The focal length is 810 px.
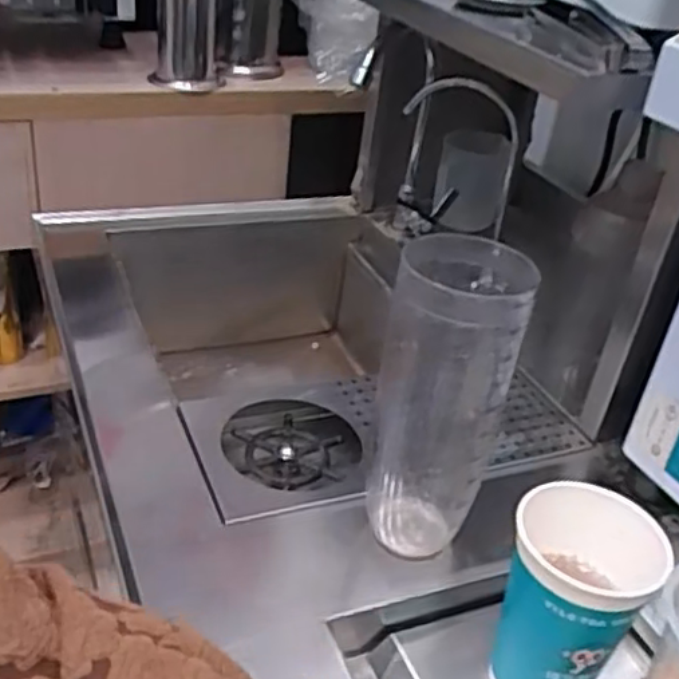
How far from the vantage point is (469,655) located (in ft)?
1.973

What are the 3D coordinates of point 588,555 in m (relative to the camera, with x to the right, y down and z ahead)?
(0.159, 0.138, 0.526)

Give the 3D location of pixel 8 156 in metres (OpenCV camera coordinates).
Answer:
(-0.430, -0.239, 1.041)

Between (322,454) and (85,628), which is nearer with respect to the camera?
(85,628)

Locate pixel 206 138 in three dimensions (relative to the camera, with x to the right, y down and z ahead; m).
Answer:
(-0.187, -0.284, 1.135)

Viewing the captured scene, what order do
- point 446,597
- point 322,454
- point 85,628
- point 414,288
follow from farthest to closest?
point 322,454 → point 446,597 → point 414,288 → point 85,628

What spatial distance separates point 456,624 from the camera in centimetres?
59.4

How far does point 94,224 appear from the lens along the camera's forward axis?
978mm

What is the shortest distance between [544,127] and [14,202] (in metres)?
0.724

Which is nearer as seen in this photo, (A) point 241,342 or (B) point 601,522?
(B) point 601,522

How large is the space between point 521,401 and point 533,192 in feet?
1.531

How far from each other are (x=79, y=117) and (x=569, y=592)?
34.35 inches

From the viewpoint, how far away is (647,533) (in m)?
0.508

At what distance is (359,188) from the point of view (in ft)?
3.529

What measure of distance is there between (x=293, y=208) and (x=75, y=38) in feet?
1.651

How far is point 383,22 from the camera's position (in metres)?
0.843

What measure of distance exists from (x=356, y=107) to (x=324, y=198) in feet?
0.532

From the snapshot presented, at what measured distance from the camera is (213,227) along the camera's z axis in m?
1.031

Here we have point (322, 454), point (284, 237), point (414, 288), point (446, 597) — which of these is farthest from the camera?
point (284, 237)

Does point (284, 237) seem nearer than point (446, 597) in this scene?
No

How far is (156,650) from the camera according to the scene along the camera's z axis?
0.933 ft

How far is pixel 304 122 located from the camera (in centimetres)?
115.0

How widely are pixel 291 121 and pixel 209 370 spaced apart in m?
0.371
